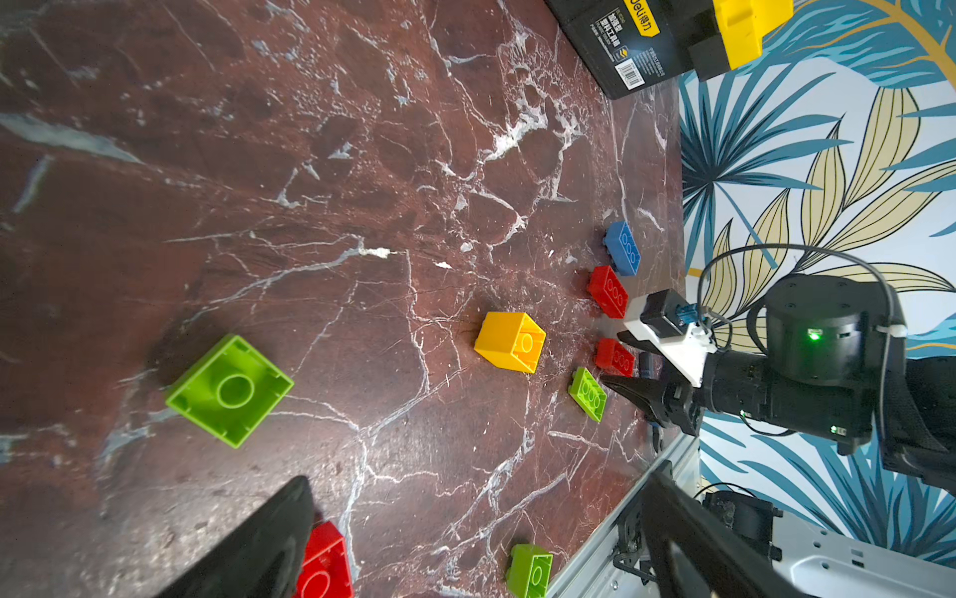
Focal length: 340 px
How far laterally do the gripper fingers have to travel to be aligned with the blue block near column 619, row 239?
Answer: Right: 17.5 centimeters
Along the gripper's pointing direction, would the blue block near column 619, row 239 lie beyond a 74 centimeters advance?
Answer: No
Is the square lime-green brick near column 230, row 389 left or right of the gripper, and by how much?
Answer: Left: 10.5 centimeters
Advance the TCP 7.6 centimeters along its approach direction: would it remain short of the square lime-green brick near column 230, row 389?
Answer: No
